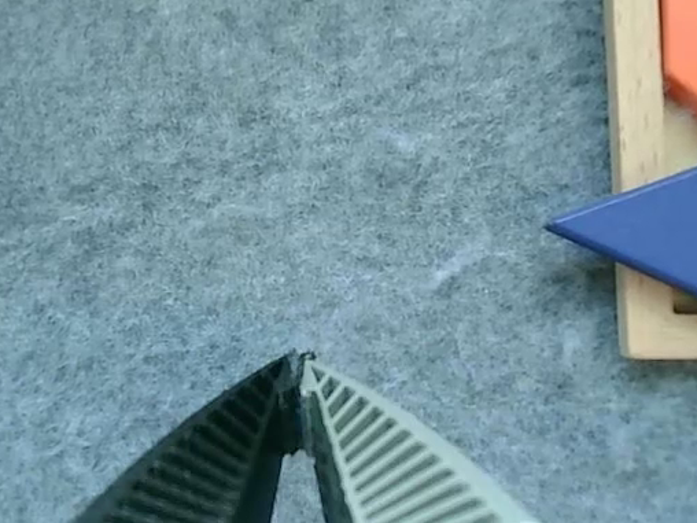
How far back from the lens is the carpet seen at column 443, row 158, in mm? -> 156
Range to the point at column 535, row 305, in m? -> 0.149
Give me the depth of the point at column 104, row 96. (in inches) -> 6.8
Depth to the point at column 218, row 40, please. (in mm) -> 168
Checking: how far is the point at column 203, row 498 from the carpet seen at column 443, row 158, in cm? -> 10.1
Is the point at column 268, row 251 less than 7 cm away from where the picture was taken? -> Nope
